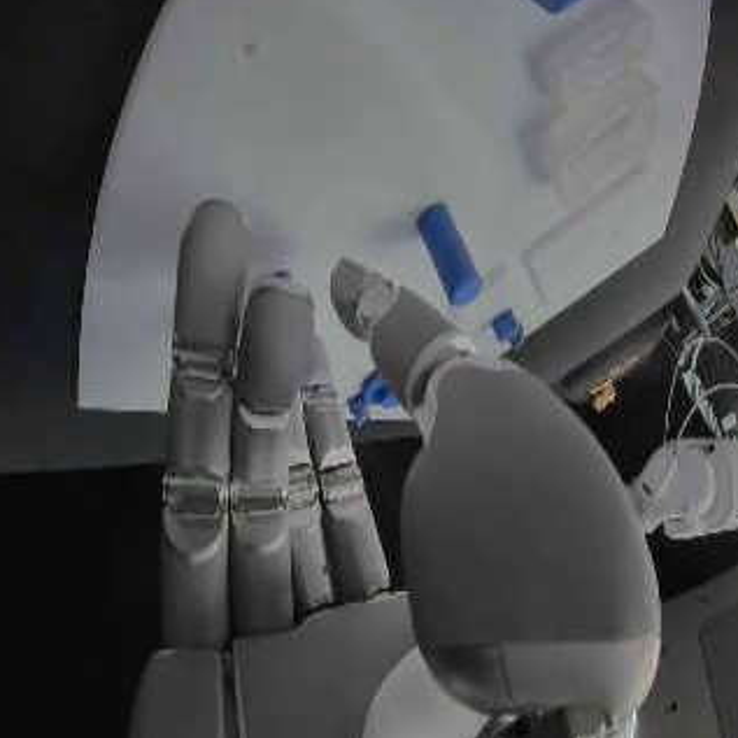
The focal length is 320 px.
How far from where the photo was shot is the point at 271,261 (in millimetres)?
142

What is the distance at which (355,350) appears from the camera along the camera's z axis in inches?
9.22

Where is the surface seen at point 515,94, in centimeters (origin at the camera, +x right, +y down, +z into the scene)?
(6.2, -10.1, 11.1)

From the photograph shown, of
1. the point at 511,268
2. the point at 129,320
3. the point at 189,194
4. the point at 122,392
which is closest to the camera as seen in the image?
the point at 189,194

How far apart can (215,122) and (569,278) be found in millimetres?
299

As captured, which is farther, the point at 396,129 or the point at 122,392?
the point at 122,392

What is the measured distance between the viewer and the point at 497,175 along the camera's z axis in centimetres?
14.7

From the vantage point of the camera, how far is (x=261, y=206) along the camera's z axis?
11.8cm

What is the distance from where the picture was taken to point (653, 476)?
0.286 meters

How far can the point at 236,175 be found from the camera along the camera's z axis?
0.337 ft

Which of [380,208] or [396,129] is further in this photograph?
[380,208]

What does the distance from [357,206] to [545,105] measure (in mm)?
100

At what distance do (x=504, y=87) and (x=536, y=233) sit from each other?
0.106 m

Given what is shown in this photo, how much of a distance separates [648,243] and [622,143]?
194 mm

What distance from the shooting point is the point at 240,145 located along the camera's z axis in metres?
0.095

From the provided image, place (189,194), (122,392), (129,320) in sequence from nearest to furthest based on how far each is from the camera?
1. (189,194)
2. (129,320)
3. (122,392)

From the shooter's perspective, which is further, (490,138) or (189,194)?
(490,138)

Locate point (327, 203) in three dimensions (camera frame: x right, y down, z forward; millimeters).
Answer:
(-19, -58, 130)

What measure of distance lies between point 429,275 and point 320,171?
98 millimetres

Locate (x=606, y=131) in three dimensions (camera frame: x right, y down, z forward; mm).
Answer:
(134, -117, 131)

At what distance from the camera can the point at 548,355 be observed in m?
0.475

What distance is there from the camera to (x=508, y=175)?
14.8cm

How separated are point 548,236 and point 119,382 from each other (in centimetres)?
29.1
